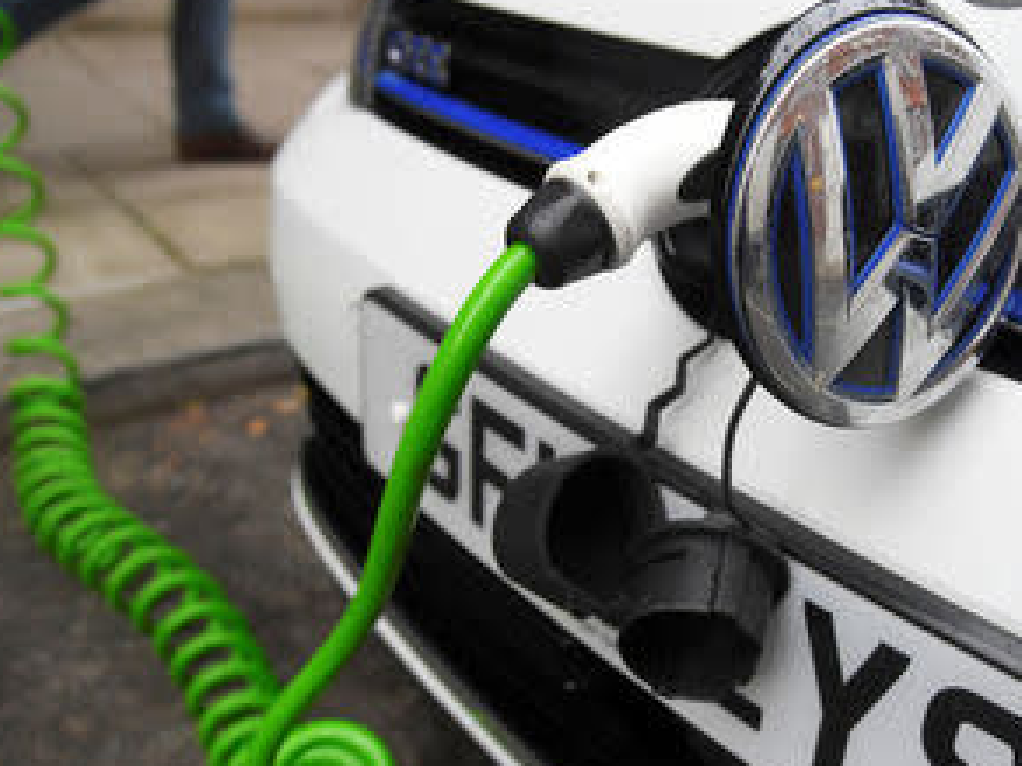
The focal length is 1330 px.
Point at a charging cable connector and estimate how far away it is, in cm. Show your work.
Pixel: (617, 194)
Endpoints: (537, 257), (733, 106)
Apparent size = √((733 − 537)² + (257 − 106)²) = 247 px
Actual size ≈ 8.6 cm
Distance = focal length × actual size ÷ apparent size = 1330 × 8.6 ÷ 247 = 46.3 cm
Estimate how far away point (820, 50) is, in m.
0.440
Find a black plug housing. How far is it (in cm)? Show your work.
Pixel: (561, 236)
Endpoints: (533, 194), (593, 274)
Apparent size = √((593 − 533)² + (274 − 194)²) = 100 px
Actual size ≈ 3.4 cm
Distance = focal length × actual size ÷ apparent size = 1330 × 3.4 ÷ 100 = 45.2 cm
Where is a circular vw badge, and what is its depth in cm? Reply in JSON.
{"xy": [873, 211], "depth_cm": 46.8}
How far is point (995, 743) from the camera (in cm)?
50.3
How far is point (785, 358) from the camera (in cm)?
46.3
